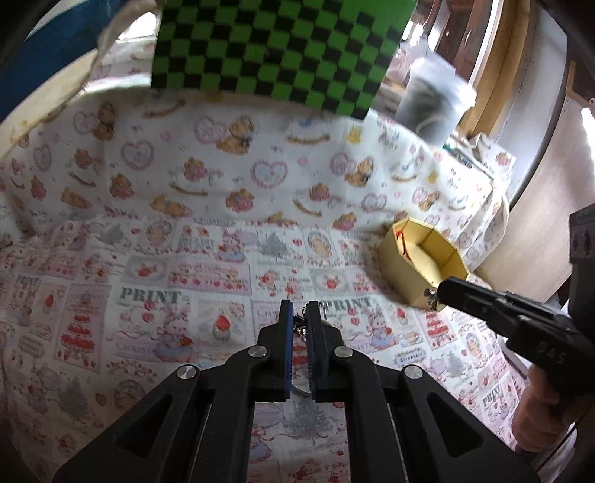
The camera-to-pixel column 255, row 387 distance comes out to 7 centimeters.
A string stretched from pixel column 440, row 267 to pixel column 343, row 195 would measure 19 centimeters.
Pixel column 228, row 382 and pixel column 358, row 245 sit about 24 centimeters from each other.
